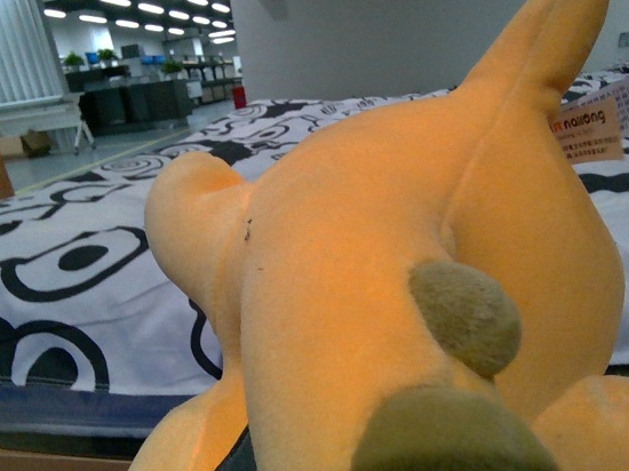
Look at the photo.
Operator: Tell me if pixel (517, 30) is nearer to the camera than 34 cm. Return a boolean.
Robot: True
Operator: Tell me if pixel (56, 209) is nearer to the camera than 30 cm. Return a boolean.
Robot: False
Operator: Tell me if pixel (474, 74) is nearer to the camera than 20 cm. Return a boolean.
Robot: True
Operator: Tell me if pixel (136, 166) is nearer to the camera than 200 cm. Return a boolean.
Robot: True
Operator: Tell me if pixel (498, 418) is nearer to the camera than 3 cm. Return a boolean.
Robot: False
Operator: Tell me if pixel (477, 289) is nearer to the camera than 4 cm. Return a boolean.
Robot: False
